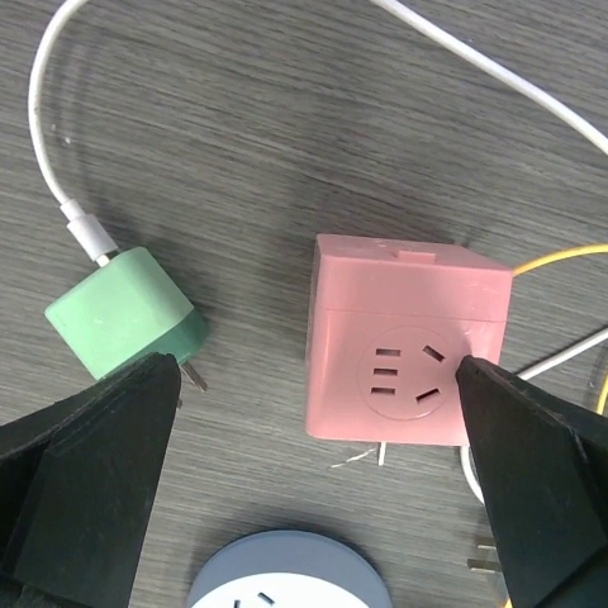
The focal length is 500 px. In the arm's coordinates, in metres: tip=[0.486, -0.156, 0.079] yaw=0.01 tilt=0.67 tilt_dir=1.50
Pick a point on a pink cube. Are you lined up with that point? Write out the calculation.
Pink cube: pixel (399, 307)
Spot straight below the gripper: (318, 367)
Offset right in the image: about 0.022 m
Offset up in the image: about 0.020 m
Image right, in the arm's axes = (cos(yaw), sin(yaw)) = (cos(0.01), sin(0.01)) = (1.000, 0.010)
Image up, in the arm's axes = (-sin(yaw), cos(yaw)) = (-0.010, 1.000)
Move = offset right * image right + offset up * image up = 0.022 * (1.000, 0.010) + 0.020 * (-0.010, 1.000) = (0.022, 0.020) m
Target = tip + move = (0.486, -0.156) + (0.022, 0.020) = (0.508, -0.136) m
Length of the move = sqrt(0.022^2 + 0.020^2) = 0.030 m
Lined up (within 0.02 m)? 0.030 >= 0.02, so no
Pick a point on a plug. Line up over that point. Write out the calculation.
Plug: pixel (127, 310)
Spot straight below the gripper: (318, 367)
Offset right in the image: about -0.066 m
Offset up in the image: about 0.011 m
Image right, in the arm's axes = (cos(yaw), sin(yaw)) = (cos(0.01), sin(0.01)) = (1.000, 0.010)
Image up, in the arm's axes = (-sin(yaw), cos(yaw)) = (-0.010, 1.000)
Move = offset right * image right + offset up * image up = -0.066 * (1.000, 0.010) + 0.011 * (-0.010, 1.000) = (-0.066, 0.010) m
Target = tip + move = (0.486, -0.156) + (-0.066, 0.010) = (0.420, -0.146) m
Length of the move = sqrt((-0.066)^2 + 0.010^2) = 0.067 m
Lined up already (within 0.02 m)? 0.067 >= 0.02, so no
